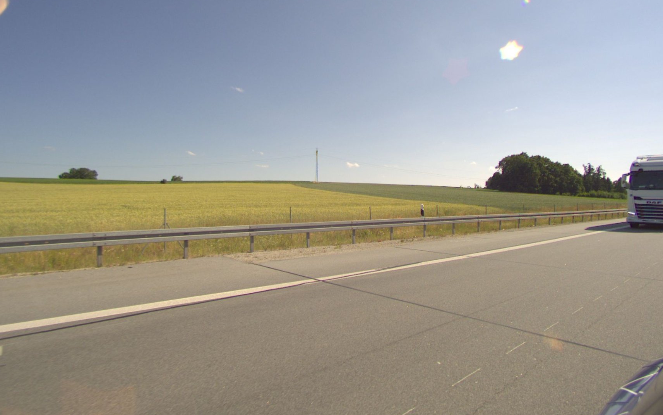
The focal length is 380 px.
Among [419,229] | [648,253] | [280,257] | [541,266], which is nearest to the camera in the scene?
[541,266]

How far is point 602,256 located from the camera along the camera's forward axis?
1030cm

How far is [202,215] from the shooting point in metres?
26.4

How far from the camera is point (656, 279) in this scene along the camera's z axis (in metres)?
7.29

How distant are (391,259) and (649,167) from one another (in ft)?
63.0

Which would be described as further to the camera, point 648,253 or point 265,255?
point 648,253

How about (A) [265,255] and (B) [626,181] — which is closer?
(A) [265,255]

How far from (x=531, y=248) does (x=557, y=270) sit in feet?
11.9

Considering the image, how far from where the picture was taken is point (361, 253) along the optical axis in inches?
415

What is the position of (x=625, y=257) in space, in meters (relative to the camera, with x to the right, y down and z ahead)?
(7.48, 1.23, 9.97)

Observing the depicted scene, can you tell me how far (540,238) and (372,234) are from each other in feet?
20.9

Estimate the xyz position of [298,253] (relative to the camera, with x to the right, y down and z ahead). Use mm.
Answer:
(-902, 1227, 10547)

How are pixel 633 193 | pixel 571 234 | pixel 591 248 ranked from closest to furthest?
pixel 591 248 → pixel 571 234 → pixel 633 193

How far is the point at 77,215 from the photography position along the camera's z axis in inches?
921

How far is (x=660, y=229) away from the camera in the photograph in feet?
63.5

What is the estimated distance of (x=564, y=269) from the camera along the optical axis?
27.1 ft

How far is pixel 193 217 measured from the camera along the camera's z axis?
25.3 meters

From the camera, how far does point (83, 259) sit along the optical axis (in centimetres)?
1022

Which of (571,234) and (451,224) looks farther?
(451,224)

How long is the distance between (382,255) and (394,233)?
7.14 m

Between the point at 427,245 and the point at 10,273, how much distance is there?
10932 millimetres

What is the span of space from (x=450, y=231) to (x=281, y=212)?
15252 millimetres

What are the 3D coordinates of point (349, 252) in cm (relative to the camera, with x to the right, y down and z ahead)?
(48, 119, 1052)
